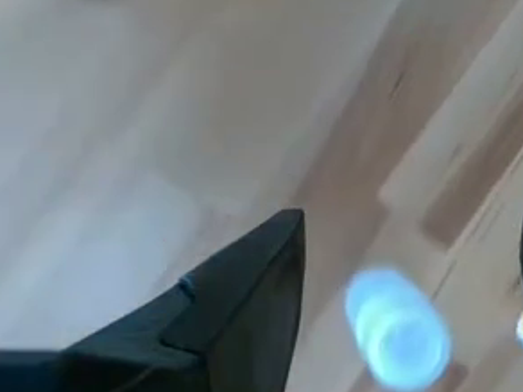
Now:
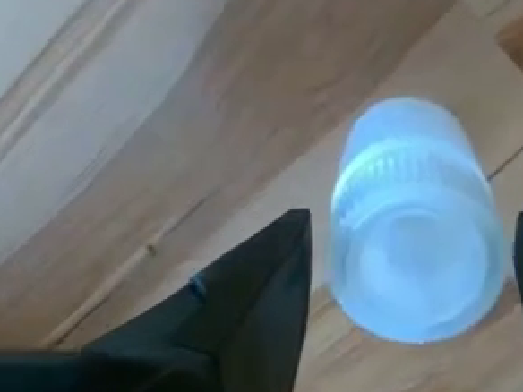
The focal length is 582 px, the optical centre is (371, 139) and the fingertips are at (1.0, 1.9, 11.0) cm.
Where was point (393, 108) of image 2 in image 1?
[368, 278]
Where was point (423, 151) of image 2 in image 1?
[399, 296]
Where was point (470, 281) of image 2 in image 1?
[433, 354]
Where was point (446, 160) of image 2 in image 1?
[406, 295]
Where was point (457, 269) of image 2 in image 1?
[426, 349]
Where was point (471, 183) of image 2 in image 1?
[423, 304]
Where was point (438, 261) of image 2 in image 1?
[422, 344]
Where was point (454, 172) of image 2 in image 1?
[413, 301]
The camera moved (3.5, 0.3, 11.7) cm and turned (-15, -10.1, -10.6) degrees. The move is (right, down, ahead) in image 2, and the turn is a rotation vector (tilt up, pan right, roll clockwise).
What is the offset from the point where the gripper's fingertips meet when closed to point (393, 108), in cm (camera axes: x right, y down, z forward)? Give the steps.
Match in image 1: (368, 278)
Lens distortion: small
With the camera's turn undone = (368, 278) rotated by (15, 10.1, 10.6) degrees = (459, 131)
Parallax in x = 459 - 393 = 66 px
Pixels from centre = 459 - 371 = 88 px
Depth = (focal length × move right - pixels from centre × move ahead) / parallax = (582 × 3.5 - 88 × 11.7) / 66 = (2037 - 1029.6) / 66 = 1007.4 / 66 = 15.3 cm
Right of the camera = (x - centre x) × depth / focal length = (393 - 371) × 15.3 / 582 = 0.6 cm
Down from the camera = (y - centre y) × depth / focal length = (108 - 139) × 15.3 / 582 = -0.8 cm
Offset = (right, down, depth) - fingertips = (0.6, -0.8, 15.3) - (1.0, 1.9, 11.0) = (-0.4, -2.7, 4.3) cm
Would the fingertips close on that exact spot? no
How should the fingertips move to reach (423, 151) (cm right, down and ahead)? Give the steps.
Match in image 1: (399, 296)
Lens distortion: small
With the camera's turn undone = (399, 296) rotated by (15, 10.1, 10.6) degrees = (486, 154)
Parallax in x = 486 - 423 = 63 px
Pixels from centre = 486 - 371 = 115 px
Depth = (focal length × move right - pixels from centre × move ahead) / parallax = (582 × 3.5 - 115 × 11.7) / 63 = (2037 - 1345.5) / 63 = 691.5 / 63 = 11.0 cm
Right of the camera = (x - centre x) × depth / focal length = (423 - 371) × 11.0 / 582 = 1.0 cm
Down from the camera = (y - centre y) × depth / focal length = (151 - 139) × 11.0 / 582 = 0.2 cm
Offset = (right, down, depth) - fingertips = (1.0, 0.2, 11.0) - (1.0, 1.9, 11.0) = (0.0, -1.7, 0.0) cm
Would the fingertips close on that exact spot? maybe
